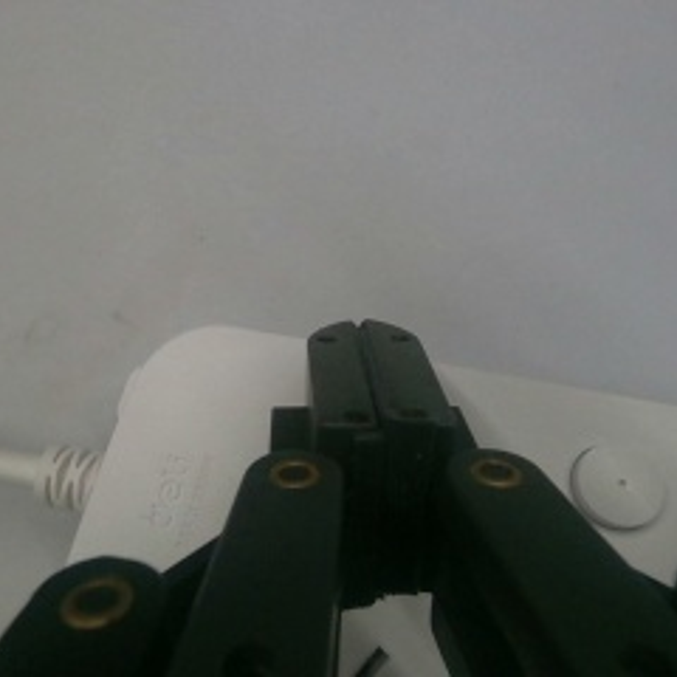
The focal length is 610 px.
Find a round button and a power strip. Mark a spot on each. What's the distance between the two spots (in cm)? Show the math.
Round button: pixel (619, 489), depth: about 10.2 cm
Power strip: pixel (190, 435), depth: about 11.2 cm
Difference in the image plane: about 7.4 cm
Depth difference = 11.2 - 10.2 = 1.0 cm
Straight-line distance = sqrt(difference in the image plane^2 + depth difference^2) = sqrt(7.4^2 + 1.0^2) = 7.5 cm
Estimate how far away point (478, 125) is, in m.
0.176
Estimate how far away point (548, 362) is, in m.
0.145
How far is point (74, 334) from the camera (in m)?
0.156
